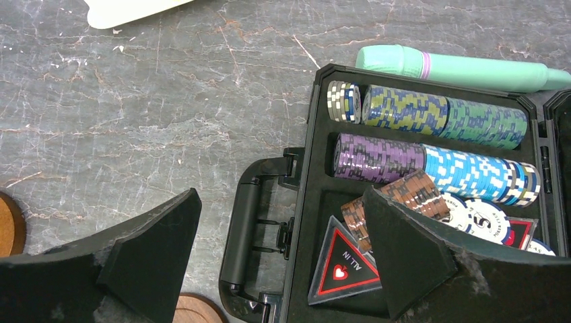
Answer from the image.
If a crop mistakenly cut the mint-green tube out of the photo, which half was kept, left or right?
left

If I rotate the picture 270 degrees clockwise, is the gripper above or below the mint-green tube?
below

